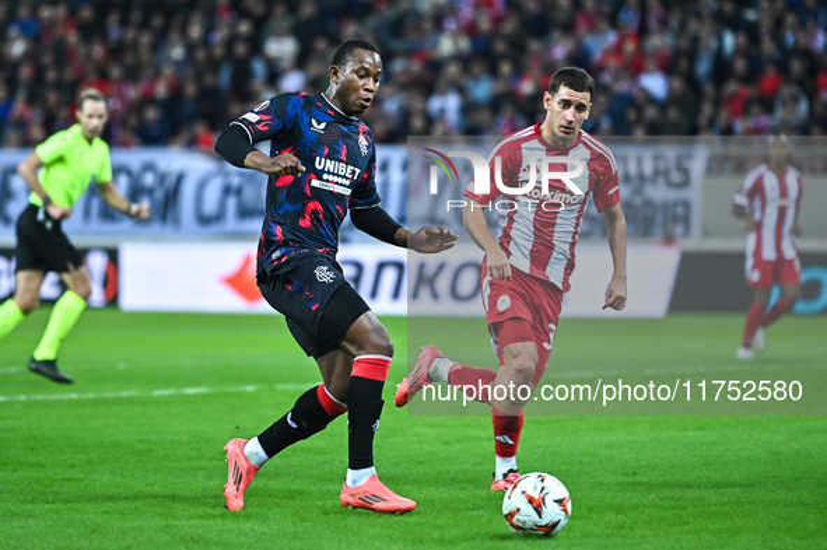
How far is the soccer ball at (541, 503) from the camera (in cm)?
1016.4
